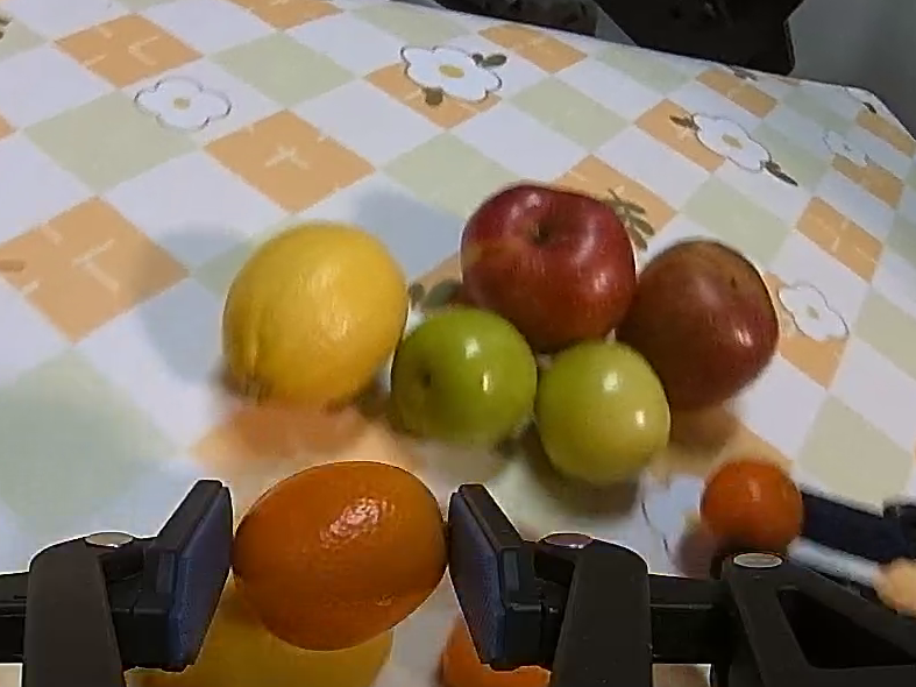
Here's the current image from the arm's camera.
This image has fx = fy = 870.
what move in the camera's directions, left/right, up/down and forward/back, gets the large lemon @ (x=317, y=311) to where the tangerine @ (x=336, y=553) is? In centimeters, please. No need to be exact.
right by 1 cm, then down by 4 cm, then back by 11 cm
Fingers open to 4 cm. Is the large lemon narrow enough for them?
no
